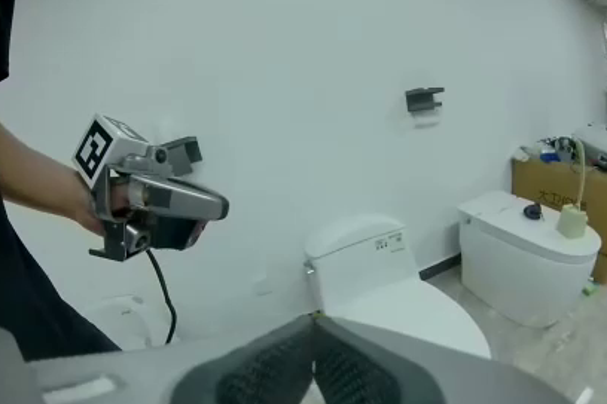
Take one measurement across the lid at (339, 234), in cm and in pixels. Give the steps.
Real span ≈ 33.1 cm
Edges: (305, 247), (390, 217)
Apparent span = √((390 − 305)² + (247 − 217)²) = 90 px
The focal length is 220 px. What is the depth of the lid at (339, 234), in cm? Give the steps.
Depth = focal length × real span / apparent span = 220 × 33.1 / 90 = 80.9 cm
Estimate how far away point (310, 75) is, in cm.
87.9
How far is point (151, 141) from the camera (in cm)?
79.2
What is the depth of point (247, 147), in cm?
89.8
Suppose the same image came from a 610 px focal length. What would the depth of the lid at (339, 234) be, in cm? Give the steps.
Depth = focal length × real span / apparent span = 610 × 33.1 / 90 = 224.3 cm
